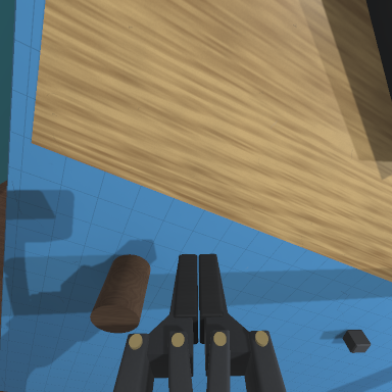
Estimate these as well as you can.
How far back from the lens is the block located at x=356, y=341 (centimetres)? 25.8 centimetres.
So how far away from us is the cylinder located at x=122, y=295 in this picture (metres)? 0.164 metres.
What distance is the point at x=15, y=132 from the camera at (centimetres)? 14.4 centimetres.
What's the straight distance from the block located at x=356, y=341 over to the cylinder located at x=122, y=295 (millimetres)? 291 millimetres.
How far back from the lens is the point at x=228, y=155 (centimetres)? 15.3 centimetres.
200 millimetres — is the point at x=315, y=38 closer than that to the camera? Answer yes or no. Yes.
